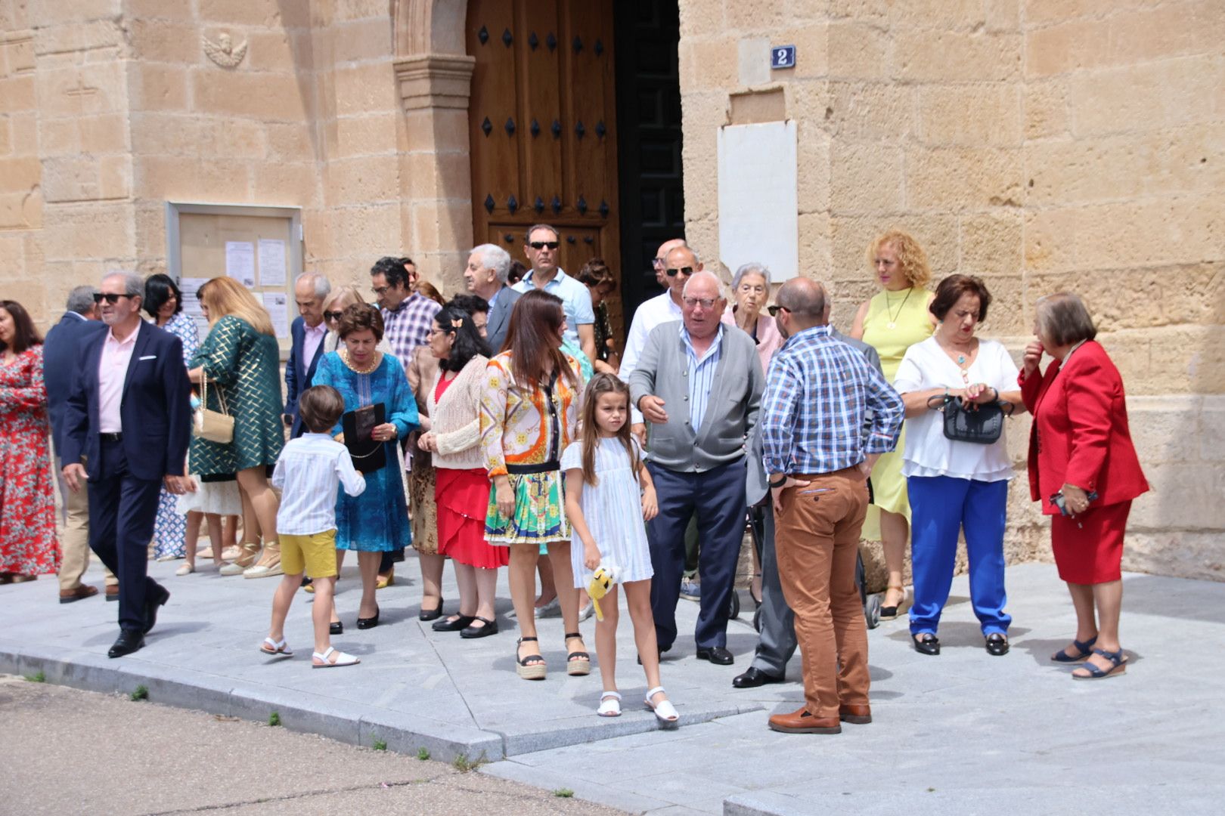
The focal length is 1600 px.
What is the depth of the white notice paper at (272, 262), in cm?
1157.8
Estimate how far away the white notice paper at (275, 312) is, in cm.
1153.9
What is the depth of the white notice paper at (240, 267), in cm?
1144.5
